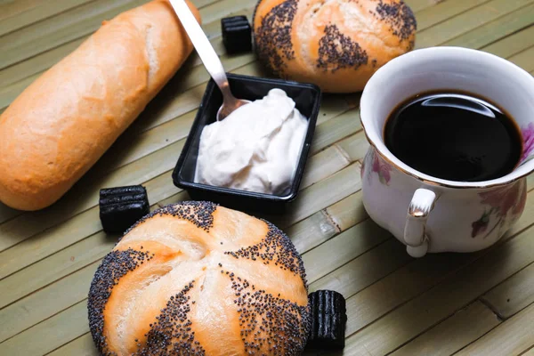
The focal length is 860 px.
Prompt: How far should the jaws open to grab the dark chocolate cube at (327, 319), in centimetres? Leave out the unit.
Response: 1.7

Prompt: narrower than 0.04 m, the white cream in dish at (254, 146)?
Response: No

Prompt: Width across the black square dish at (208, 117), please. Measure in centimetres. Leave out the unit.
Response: 7.0

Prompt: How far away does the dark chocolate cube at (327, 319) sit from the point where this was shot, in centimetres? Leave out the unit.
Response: 42.3

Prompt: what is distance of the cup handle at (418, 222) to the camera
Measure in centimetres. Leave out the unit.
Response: 38.2

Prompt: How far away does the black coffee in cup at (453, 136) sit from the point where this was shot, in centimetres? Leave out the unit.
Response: 40.9

